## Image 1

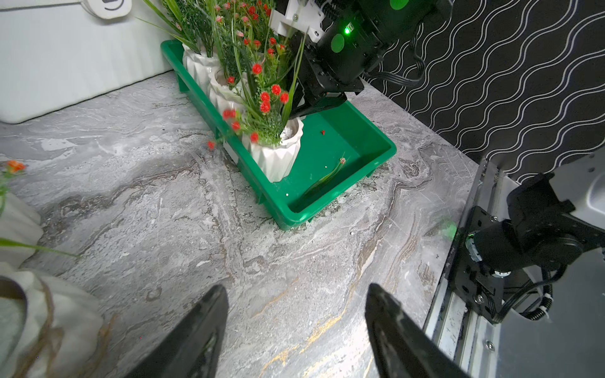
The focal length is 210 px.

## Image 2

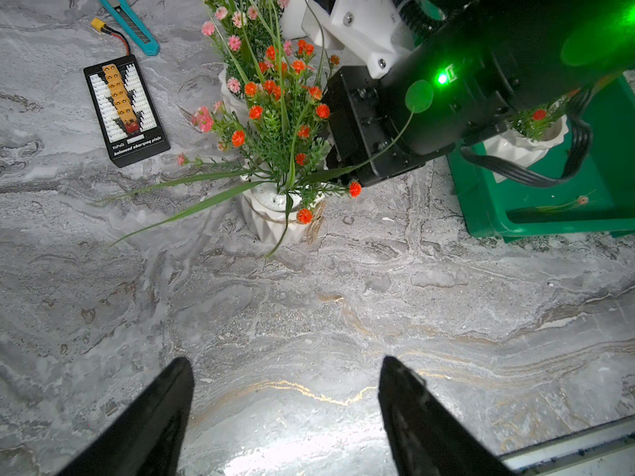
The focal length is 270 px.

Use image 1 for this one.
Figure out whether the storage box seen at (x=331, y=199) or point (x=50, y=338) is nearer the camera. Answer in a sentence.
Point (x=50, y=338) is nearer.
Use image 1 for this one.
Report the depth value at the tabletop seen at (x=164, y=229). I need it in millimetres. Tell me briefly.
253 mm.
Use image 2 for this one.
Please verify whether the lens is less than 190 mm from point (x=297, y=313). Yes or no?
no
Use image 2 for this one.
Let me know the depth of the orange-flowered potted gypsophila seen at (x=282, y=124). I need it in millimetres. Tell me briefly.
Roughly 175 mm from the viewpoint.
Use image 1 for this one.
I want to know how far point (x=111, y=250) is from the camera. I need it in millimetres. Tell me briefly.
Depth: 227 mm.
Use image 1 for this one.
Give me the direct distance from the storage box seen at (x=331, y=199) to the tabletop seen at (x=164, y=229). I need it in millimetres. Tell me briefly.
Just about 204 mm.
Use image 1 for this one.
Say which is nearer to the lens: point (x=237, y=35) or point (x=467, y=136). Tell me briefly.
Going with point (x=237, y=35).
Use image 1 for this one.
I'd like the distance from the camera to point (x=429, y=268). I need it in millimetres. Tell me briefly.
Estimated at 321 mm.
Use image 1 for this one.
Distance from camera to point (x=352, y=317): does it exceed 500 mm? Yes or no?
no
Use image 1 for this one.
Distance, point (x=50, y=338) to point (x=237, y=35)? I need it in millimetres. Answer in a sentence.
That's roughly 315 mm.
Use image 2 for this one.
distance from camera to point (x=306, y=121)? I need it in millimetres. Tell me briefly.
Approximately 179 mm.
